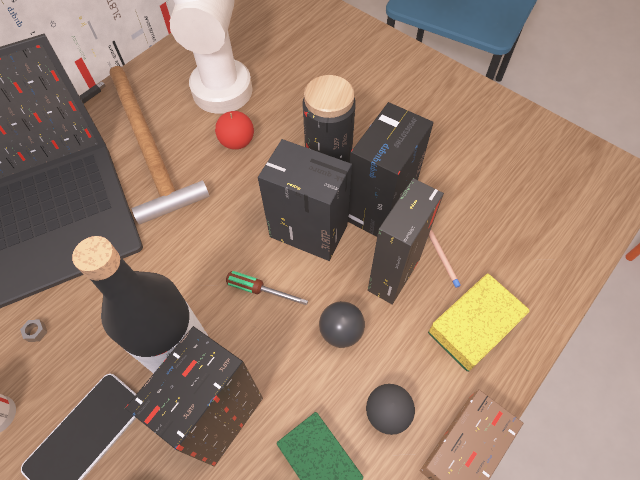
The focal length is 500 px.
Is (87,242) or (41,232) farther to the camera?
(41,232)

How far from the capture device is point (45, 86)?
2.299ft

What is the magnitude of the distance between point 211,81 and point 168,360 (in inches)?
19.77

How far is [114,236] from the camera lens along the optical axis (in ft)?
2.371

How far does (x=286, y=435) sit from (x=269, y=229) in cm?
27.6

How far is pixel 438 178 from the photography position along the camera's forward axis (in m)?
0.780

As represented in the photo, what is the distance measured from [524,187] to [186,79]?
599 millimetres

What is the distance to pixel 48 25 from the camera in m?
0.874

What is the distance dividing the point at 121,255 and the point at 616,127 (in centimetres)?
202.8

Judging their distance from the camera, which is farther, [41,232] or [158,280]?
[41,232]

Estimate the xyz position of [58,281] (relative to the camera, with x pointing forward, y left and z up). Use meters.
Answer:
(0.692, 0.360, -0.057)

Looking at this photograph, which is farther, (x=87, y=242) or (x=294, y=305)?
(x=294, y=305)

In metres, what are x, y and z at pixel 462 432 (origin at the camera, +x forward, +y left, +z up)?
(0.561, -0.159, -0.215)

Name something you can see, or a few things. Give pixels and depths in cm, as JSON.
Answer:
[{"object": "sponge", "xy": [477, 322], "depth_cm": 63.0}]

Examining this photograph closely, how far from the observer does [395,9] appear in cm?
168.2

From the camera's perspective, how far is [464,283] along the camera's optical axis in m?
0.694

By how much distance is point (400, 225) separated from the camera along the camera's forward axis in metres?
0.542

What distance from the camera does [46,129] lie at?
29.24 inches
